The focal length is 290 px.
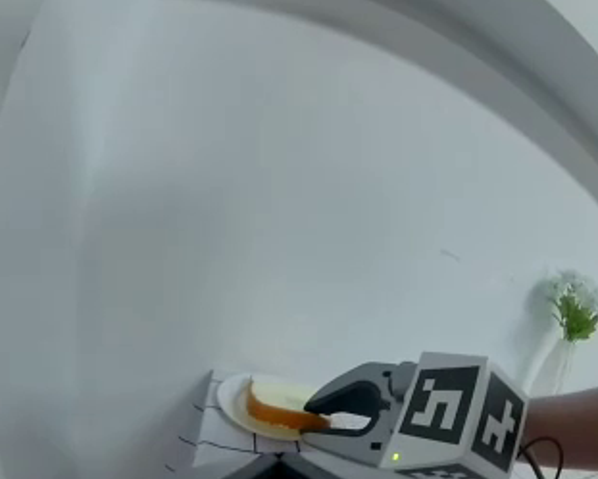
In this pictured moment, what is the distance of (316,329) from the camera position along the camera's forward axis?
1.452 feet

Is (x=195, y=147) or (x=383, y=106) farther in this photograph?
(x=383, y=106)

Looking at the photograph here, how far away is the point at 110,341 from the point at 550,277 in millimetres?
880

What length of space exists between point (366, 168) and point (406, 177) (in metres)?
0.071

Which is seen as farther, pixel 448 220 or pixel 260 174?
pixel 448 220

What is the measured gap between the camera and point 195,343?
0.407 m

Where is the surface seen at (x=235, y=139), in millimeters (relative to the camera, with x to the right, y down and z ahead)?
(-89, -146, 419)

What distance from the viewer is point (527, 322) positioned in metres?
0.533

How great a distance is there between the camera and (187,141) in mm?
407

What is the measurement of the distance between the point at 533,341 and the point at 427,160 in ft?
1.577

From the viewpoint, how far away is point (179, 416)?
39.9 centimetres

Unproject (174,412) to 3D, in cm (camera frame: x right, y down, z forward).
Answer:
(-21.1, 28.0, 39.8)

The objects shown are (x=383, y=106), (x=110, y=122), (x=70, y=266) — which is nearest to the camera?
(x=70, y=266)

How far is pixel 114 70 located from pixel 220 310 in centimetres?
38.5

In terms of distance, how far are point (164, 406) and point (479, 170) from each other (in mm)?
690

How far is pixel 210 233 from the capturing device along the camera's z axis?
413mm

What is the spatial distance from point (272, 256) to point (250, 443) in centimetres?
25.8

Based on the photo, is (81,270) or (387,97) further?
(387,97)

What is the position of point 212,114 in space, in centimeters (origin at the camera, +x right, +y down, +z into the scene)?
(-12.1, -18.4, 41.3)

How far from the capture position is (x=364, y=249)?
0.456 m

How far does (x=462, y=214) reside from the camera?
1.607ft

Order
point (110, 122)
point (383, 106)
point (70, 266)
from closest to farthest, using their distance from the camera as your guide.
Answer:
1. point (70, 266)
2. point (110, 122)
3. point (383, 106)

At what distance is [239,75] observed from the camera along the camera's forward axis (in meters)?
0.419
